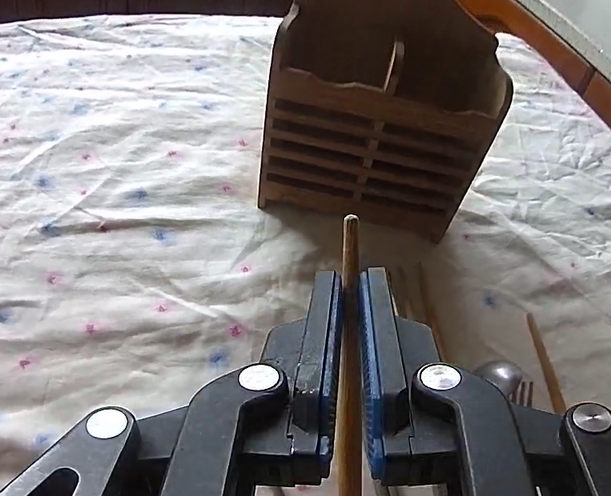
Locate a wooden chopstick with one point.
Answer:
[347,401]

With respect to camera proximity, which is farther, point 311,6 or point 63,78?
point 63,78

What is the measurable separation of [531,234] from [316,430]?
35.9cm

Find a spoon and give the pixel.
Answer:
[496, 372]

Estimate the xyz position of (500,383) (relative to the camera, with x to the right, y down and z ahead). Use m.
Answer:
(0.116, 0.087, 0.280)

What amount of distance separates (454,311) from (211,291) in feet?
0.53

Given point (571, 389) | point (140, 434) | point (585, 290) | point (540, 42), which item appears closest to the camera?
point (140, 434)

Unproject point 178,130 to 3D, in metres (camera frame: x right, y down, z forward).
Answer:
(-0.107, -0.096, 0.396)

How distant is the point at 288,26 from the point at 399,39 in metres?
0.08

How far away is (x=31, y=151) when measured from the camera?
35.2 centimetres

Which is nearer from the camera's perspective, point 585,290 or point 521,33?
point 585,290

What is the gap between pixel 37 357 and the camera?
25.4cm

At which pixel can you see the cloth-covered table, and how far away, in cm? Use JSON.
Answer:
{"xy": [62, 192], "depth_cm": 33.3}

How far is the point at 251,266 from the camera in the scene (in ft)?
1.06

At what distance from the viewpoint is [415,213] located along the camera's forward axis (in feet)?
1.14

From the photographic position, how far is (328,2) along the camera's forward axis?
293 millimetres

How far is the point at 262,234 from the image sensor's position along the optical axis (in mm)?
342

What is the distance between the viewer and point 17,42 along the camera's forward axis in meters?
0.44

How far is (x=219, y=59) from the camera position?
473 millimetres

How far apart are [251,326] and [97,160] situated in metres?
0.18

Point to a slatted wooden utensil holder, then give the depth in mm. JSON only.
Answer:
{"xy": [384, 119], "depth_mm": 288}
